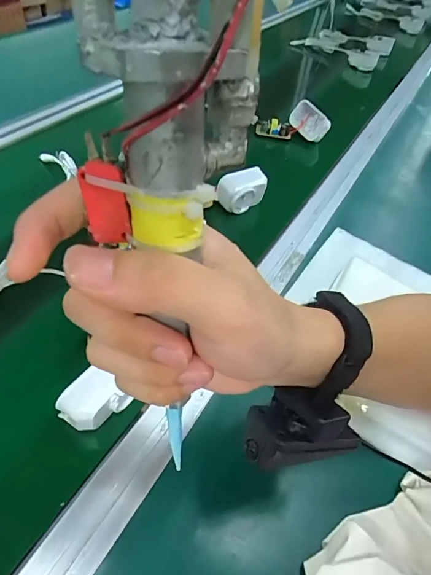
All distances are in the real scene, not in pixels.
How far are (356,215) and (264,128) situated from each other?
247 mm

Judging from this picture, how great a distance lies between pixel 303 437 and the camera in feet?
0.69

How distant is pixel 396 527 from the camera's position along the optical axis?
0.29m

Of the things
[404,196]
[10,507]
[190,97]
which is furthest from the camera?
[404,196]

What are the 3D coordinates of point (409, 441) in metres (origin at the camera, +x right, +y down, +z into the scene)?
(0.166, 0.132, 0.327)

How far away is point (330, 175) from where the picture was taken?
591mm

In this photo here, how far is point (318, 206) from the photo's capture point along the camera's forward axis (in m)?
0.55

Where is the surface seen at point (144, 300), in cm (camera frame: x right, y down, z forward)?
(-2.3, 0.4, 12.4)

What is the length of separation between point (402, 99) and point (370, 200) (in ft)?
1.53

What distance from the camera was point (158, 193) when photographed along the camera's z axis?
121 millimetres

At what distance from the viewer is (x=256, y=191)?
50.8cm

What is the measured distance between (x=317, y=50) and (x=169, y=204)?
3.906ft

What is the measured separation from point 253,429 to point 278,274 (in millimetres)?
256

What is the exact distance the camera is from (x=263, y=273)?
450mm

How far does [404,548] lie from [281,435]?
0.16 metres

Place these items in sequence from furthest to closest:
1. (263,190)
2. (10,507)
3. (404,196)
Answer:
(404,196) > (263,190) > (10,507)

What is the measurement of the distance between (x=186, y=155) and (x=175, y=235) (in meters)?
0.03

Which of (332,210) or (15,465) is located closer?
(15,465)

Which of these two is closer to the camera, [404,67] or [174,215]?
[174,215]

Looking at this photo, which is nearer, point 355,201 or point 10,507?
point 10,507

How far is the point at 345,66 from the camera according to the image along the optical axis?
3.363 ft

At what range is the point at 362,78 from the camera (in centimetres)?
103.9

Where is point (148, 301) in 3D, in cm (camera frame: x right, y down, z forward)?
(-2.2, 0.5, 12.5)
